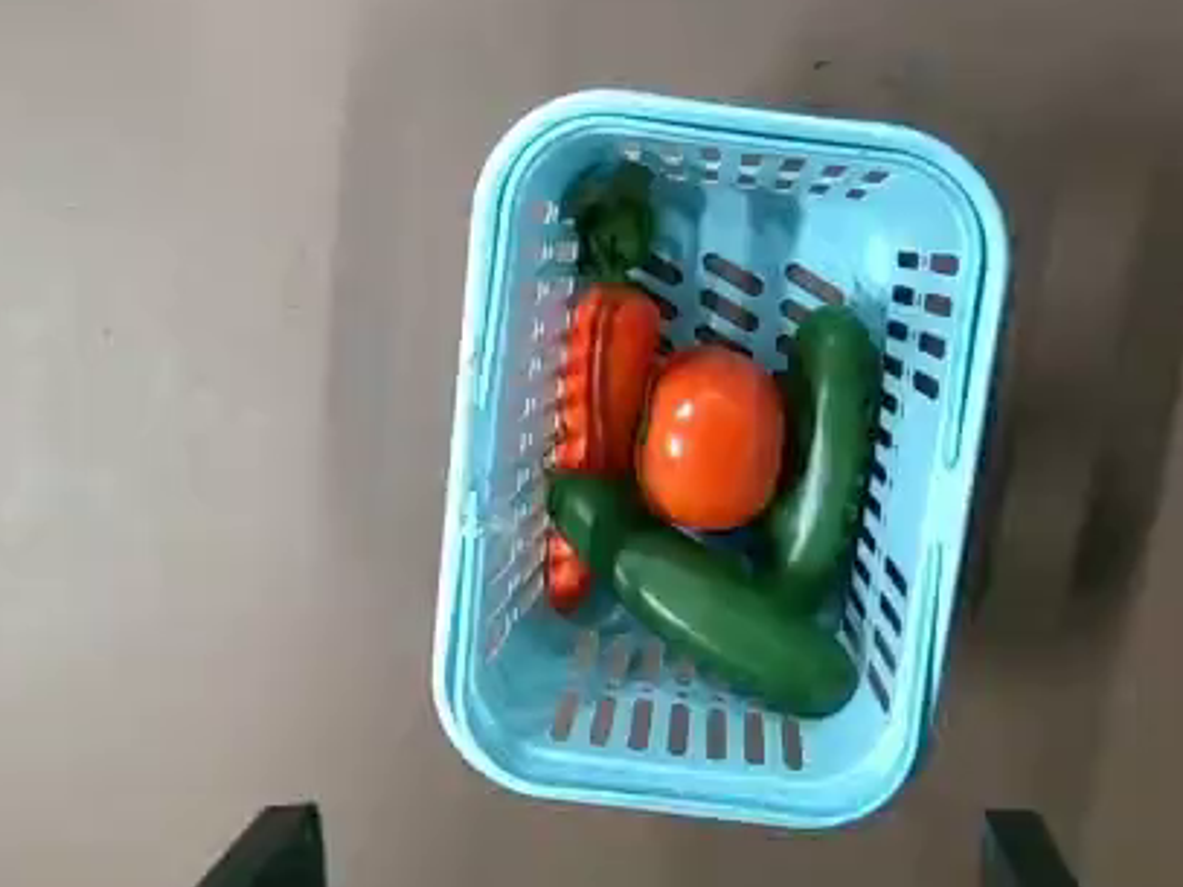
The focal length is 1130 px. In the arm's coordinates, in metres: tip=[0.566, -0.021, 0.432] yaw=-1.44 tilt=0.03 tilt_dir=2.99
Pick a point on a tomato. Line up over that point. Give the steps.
Tomato: pixel (710, 440)
Going straight down, the gripper lands at: (711, 438)
Offset right in the picture ≈ 0.000 m
Offset up in the picture ≈ -0.001 m
Picture right, in the arm's axes = (cos(yaw), sin(yaw)) = (cos(-1.44), sin(-1.44)) = (0.130, -0.991)
Picture up, in the arm's axes = (-sin(yaw), cos(yaw)) = (0.991, 0.130)
Move = offset right × picture right + offset up × picture up = 0.000 × (0.130, -0.991) + (-0.001) × (0.991, 0.130) = (-0.001, 0.000) m
Target = tip + move = (0.566, -0.021) + (-0.001, 0.000) = (0.565, -0.021) m
Distance to move = √((-0.001)² + 0.000²) = 0.001 m
Lined up already (within 0.02 m)? 0.001 < 0.02, so yes
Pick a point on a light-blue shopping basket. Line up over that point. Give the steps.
Light-blue shopping basket: pixel (940, 594)
Going straight down, the gripper lands at: (711, 438)
Offset right in the picture ≈ 0.090 m
Offset up in the picture ≈ -0.051 m
Picture right, in the arm's axes = (cos(yaw), sin(yaw)) = (cos(-1.44), sin(-1.44)) = (0.130, -0.991)
Picture up, in the arm's axes = (-sin(yaw), cos(yaw)) = (0.991, 0.130)
Move = offset right × picture right + offset up × picture up = 0.090 × (0.130, -0.991) + (-0.051) × (0.991, 0.130) = (-0.039, -0.096) m
Target = tip + move = (0.566, -0.021) + (-0.039, -0.096) = (0.527, -0.117) m
Distance to move = √((-0.039)² + (-0.096)²) = 0.104 m
Lined up already (within 0.02 m)? 0.104 ≥ 0.02, so no
